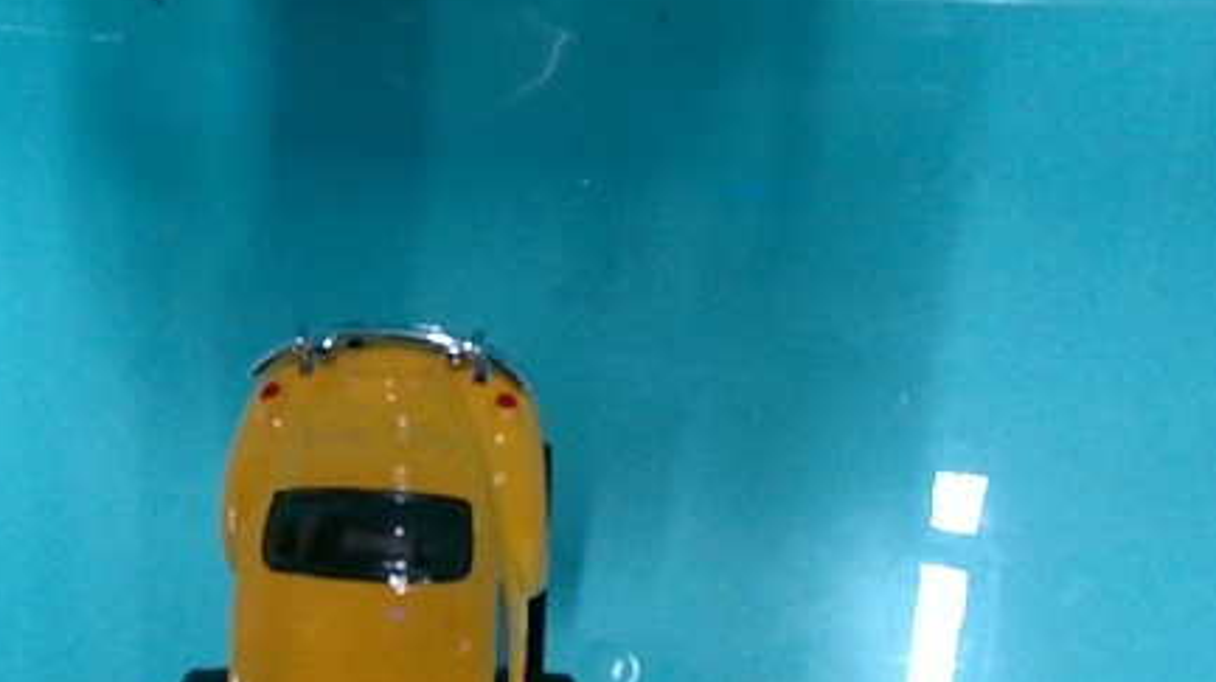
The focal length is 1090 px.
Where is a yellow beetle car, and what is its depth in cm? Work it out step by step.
Pixel: (383, 478)
Edges: (231, 669), (526, 669)
Apparent size = 526 − 231 = 295 px
True size ≈ 3.8 cm
Depth = focal length × true size ÷ apparent size = 1090 × 3.8 ÷ 295 = 14.0 cm
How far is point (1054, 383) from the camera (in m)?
0.160
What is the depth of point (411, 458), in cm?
14.2
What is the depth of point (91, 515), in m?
0.213
